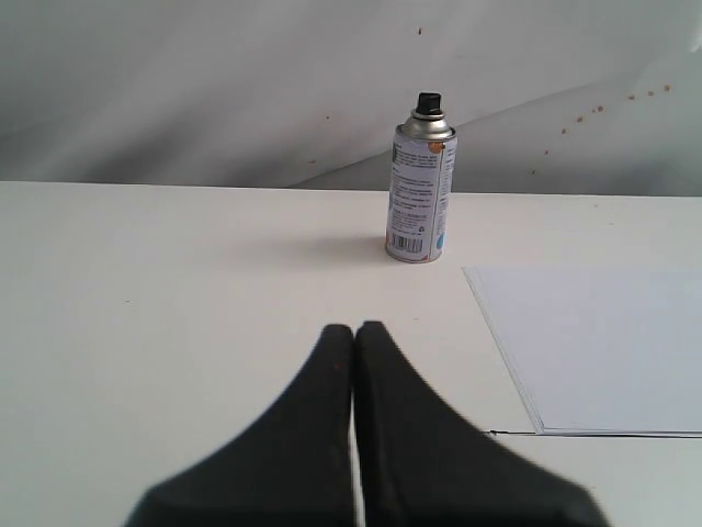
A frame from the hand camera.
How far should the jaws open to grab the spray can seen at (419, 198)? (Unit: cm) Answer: 5.8
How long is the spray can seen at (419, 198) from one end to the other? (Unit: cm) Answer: 16.6
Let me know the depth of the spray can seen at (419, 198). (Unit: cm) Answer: 50.8
